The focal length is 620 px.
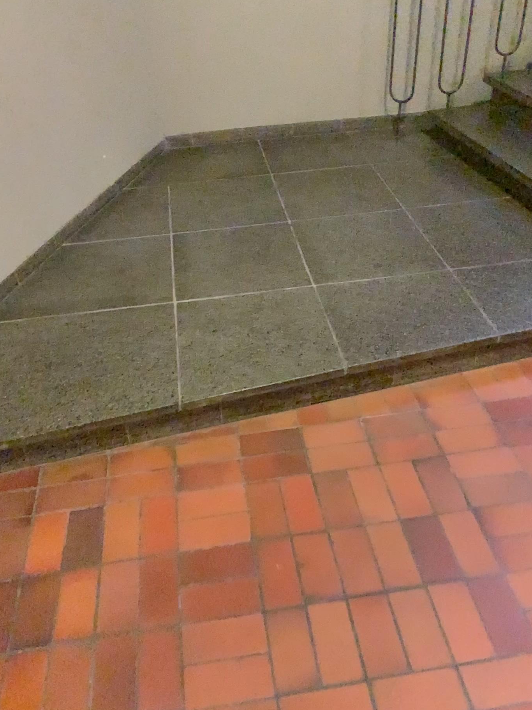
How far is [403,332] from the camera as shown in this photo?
214 centimetres

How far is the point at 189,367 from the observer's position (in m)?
2.05

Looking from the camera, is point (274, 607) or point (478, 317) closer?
point (274, 607)

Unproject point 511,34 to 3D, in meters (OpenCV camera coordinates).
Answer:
(1.43, -1.87, 3.60)

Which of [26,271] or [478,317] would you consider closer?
[478,317]

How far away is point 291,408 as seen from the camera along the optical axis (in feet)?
6.82

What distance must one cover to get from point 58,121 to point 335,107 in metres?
1.78

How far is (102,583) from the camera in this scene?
160 centimetres

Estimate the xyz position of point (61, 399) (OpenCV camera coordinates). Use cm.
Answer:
(-65, 14, 196)

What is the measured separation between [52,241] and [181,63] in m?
1.42

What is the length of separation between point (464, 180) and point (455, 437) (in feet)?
5.72

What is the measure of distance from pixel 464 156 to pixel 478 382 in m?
1.69

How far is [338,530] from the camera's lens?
170cm

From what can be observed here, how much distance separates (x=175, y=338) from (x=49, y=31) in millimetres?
1394

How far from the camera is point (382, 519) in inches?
68.0

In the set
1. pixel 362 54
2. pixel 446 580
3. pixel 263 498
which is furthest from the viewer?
pixel 362 54

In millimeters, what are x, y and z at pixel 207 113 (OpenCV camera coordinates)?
(-345, -1424, 3647)

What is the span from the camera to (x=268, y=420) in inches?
80.8

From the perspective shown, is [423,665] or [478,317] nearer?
[423,665]

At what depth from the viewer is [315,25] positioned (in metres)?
3.45

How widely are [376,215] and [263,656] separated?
6.74 ft

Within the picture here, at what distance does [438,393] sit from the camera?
6.96 feet

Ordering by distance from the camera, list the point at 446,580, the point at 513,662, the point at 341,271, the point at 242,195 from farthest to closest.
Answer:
the point at 242,195 > the point at 341,271 > the point at 446,580 > the point at 513,662
